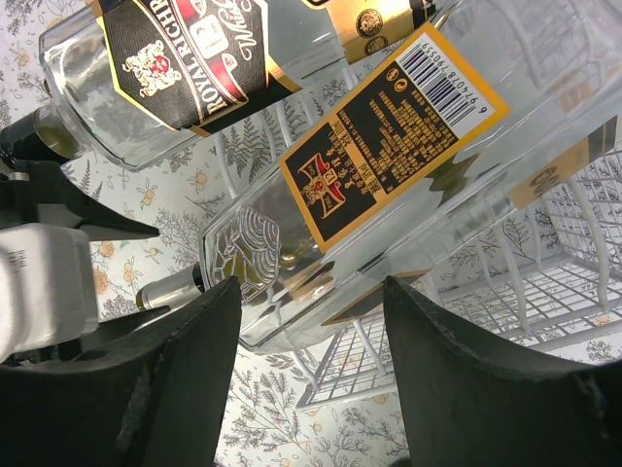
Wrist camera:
Question: To place the bottle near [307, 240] at the orange-edged label near [424, 104], which direction across the image would it travel, left or right?
Answer: right

Question: On the screen, to get to the orange-edged label near [424, 104], which vertical direction does the bottle need to take?
Answer: up

Question: The black label near [190, 62] stays where it is. Does the bottle need to move up or down in the image to get there?
Answer: up

Question: The orange-edged label near [424, 104] is the target. Which way does the black label near [190, 62] have to move in the image to reach it, right or left?
Answer: right

Question: Hey, can you tell me if the orange-edged label near [424, 104] is narrower than 2 cm?
Answer: no

